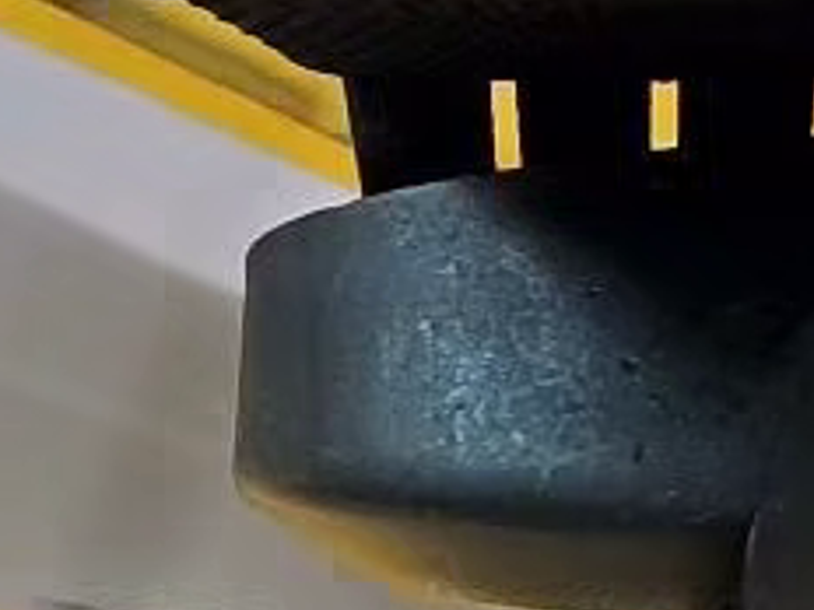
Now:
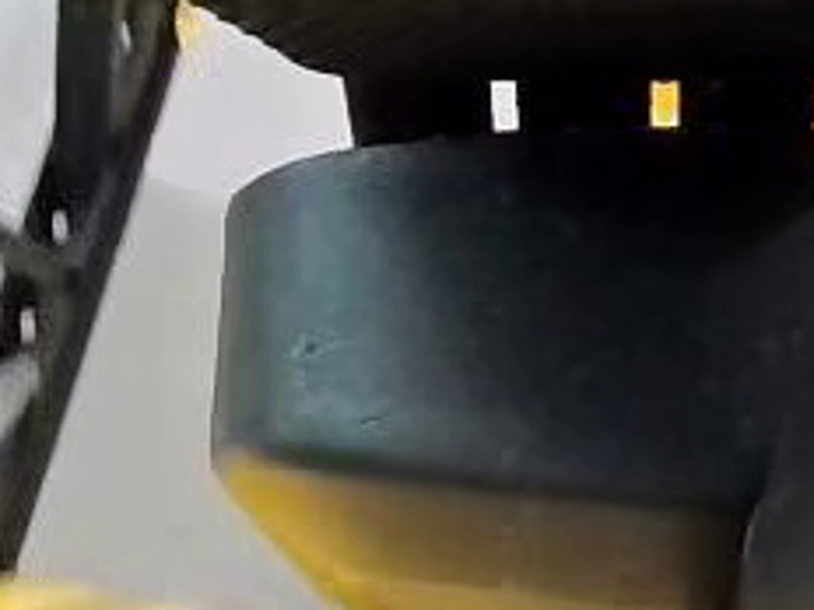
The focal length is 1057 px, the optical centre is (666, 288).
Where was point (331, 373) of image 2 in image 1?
moved
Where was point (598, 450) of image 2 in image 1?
moved
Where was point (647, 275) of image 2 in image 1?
moved
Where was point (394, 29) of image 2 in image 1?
on the gripper
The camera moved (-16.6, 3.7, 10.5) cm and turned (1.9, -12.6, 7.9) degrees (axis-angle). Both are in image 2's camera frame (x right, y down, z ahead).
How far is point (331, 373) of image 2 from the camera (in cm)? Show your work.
In image 1: it moved, so can't triangulate
Estimated depth ≈ 9.6 cm
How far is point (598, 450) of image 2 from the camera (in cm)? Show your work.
In image 1: it moved, so can't triangulate
Estimated depth ≈ 8.9 cm
